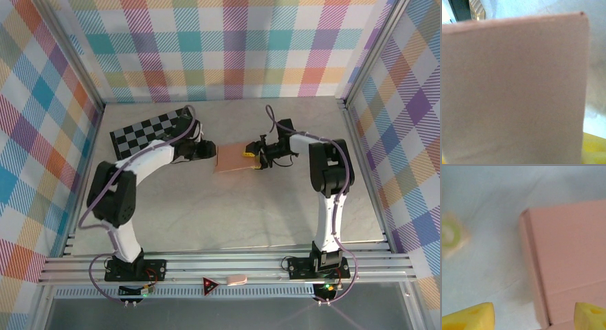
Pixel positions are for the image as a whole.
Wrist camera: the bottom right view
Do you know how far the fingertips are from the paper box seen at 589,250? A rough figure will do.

roughly 9 centimeters

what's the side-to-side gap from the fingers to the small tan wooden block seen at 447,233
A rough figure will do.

left 7 centimeters

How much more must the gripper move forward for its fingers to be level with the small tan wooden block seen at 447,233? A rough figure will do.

roughly 7 centimeters

